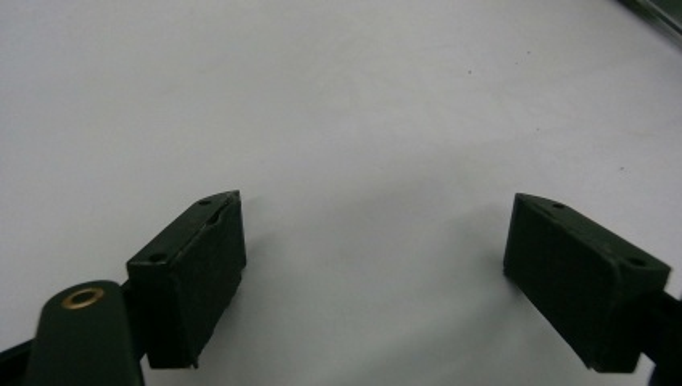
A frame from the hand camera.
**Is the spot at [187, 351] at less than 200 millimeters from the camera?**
yes

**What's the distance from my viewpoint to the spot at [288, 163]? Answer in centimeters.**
approximately 17.5 centimeters

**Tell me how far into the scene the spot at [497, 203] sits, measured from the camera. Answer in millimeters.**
approximately 180 millimeters

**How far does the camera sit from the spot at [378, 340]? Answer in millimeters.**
approximately 135 millimeters

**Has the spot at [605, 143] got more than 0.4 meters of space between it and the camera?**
no

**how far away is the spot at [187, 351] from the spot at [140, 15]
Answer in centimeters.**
approximately 22.4 centimeters

